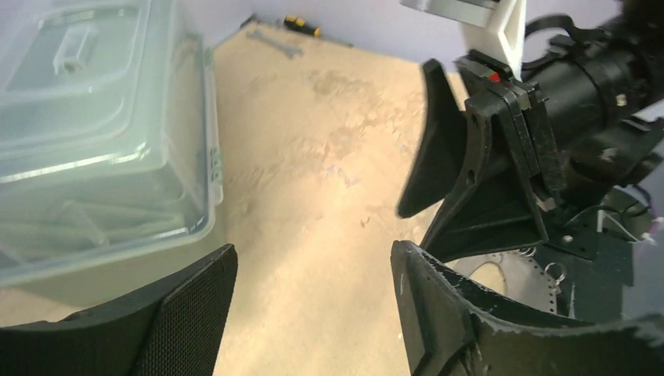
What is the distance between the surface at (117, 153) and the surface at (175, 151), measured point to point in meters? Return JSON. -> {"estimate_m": 0.049}
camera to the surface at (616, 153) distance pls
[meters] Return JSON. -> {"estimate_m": 0.360}
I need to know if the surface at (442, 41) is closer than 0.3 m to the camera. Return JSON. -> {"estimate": false}
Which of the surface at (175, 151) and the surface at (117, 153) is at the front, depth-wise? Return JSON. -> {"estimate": "surface at (117, 153)"}
